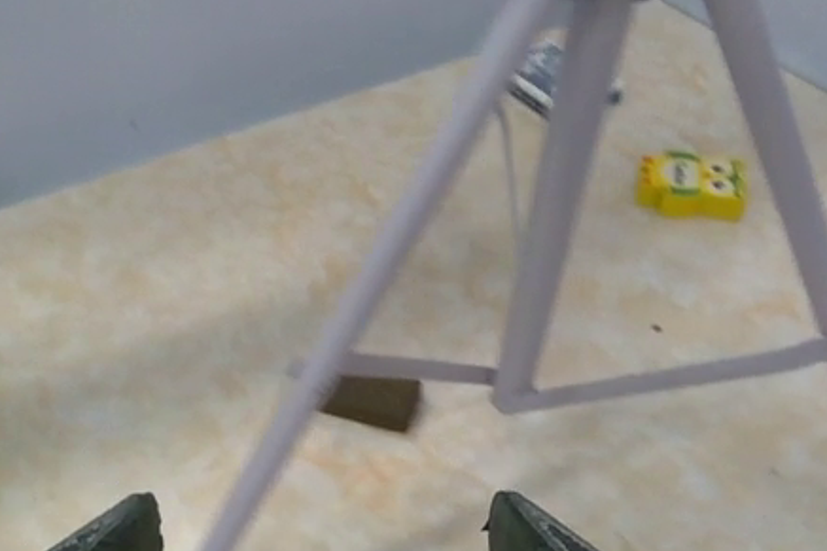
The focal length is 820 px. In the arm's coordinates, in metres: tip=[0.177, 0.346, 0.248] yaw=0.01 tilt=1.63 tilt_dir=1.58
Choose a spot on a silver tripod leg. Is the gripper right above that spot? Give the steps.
Silver tripod leg: pixel (515, 25)
Spot straight below the gripper: below the picture
Offset right in the picture ≈ 0.052 m
Offset up in the picture ≈ 0.146 m
Picture right, in the arm's axes = (cos(yaw), sin(yaw)) = (cos(0.01), sin(0.01)) = (1.000, 0.010)
Picture up, in the arm's axes = (-sin(yaw), cos(yaw)) = (-0.010, 1.000)
Move = offset right * picture right + offset up * picture up = 0.052 * (1.000, 0.010) + 0.146 * (-0.010, 1.000) = (0.051, 0.147) m
Goal = tip + move = (0.177, 0.346) + (0.051, 0.147) = (0.228, 0.493) m
Length of the move = sqrt(0.051^2 + 0.147^2) = 0.156 m
Lined up (within 0.02 m)? 0.156 >= 0.02, so no
